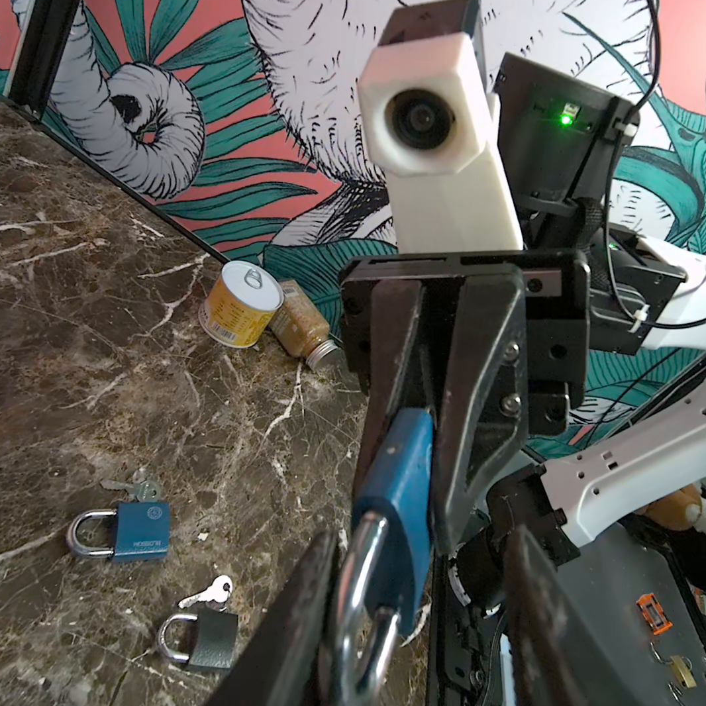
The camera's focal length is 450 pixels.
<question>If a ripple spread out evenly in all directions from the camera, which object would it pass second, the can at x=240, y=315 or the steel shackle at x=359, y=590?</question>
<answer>the can</answer>
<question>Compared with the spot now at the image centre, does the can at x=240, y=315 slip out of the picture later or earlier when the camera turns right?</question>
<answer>earlier</answer>
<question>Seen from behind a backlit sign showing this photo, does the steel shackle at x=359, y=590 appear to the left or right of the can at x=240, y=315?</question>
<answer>left</answer>
